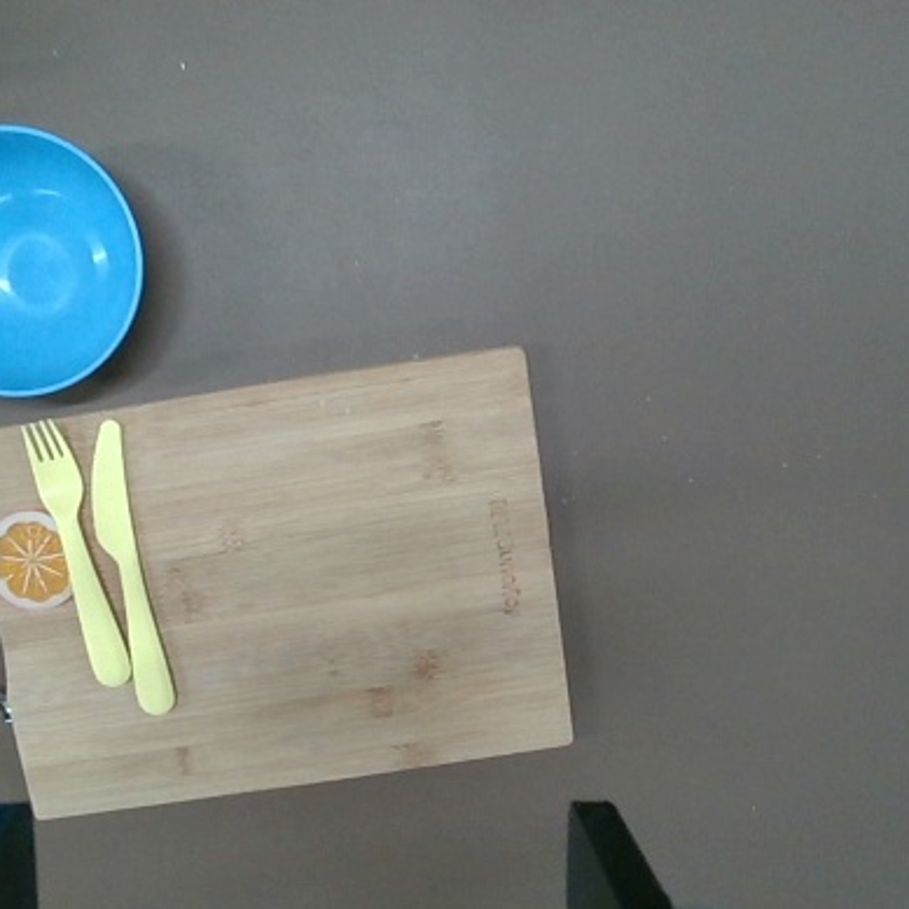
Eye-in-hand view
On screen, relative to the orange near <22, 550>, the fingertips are lower.
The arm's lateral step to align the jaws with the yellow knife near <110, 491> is 131 mm left.
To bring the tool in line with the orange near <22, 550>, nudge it left.
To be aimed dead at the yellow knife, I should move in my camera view up.
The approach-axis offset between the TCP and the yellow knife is 350 mm.
